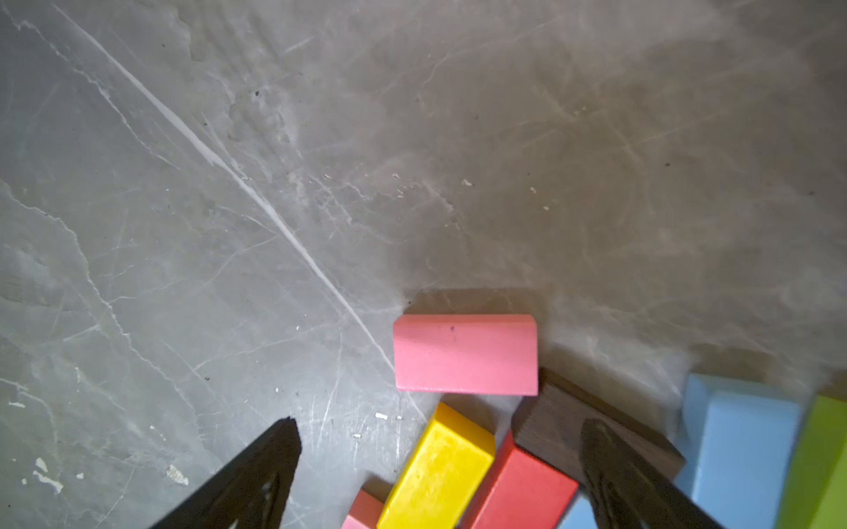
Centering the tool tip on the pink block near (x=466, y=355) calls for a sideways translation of 14 mm to the right.
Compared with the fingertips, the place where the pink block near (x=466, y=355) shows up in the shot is higher.
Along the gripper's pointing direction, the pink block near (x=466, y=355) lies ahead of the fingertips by 36 mm.
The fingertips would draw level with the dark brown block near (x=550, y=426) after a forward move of 22 mm.
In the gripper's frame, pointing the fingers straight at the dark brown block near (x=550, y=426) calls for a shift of 49 mm to the right and 25 mm down.
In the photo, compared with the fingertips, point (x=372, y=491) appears lower.
